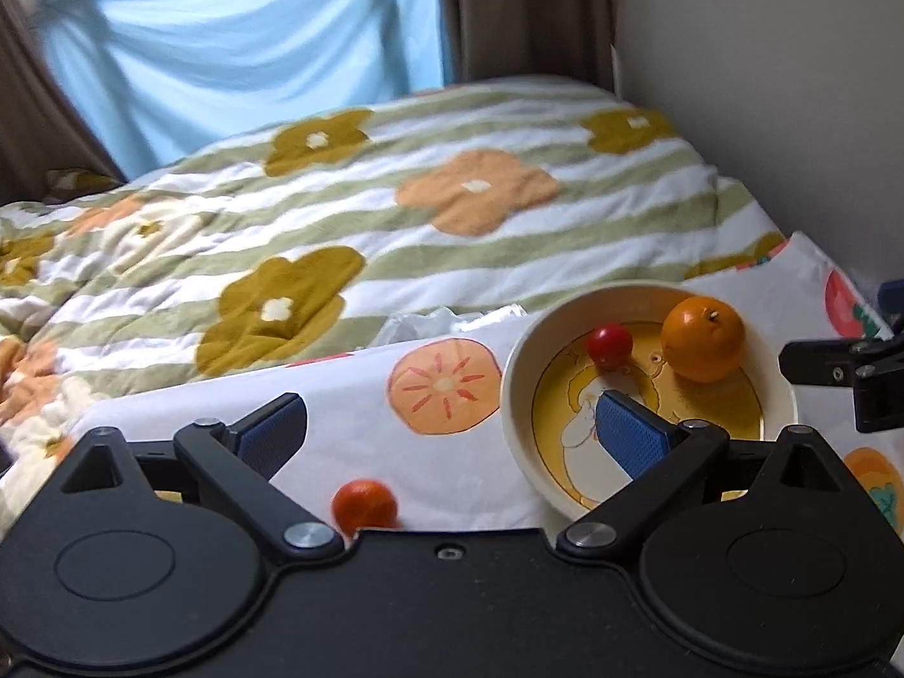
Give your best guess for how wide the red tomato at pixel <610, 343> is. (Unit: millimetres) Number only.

32

